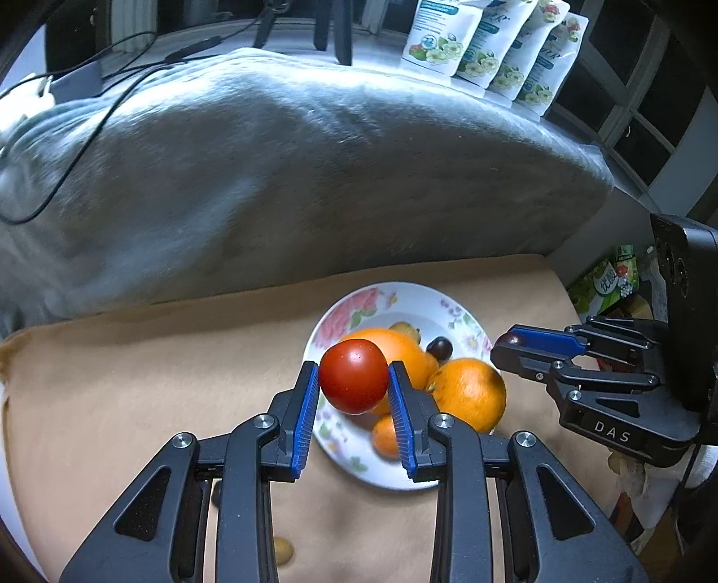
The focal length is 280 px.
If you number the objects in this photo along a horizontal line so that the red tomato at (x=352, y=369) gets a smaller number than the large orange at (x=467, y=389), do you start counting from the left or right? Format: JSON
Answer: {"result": "left"}
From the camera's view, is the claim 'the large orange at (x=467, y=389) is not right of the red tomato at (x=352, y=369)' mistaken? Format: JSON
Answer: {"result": "yes"}
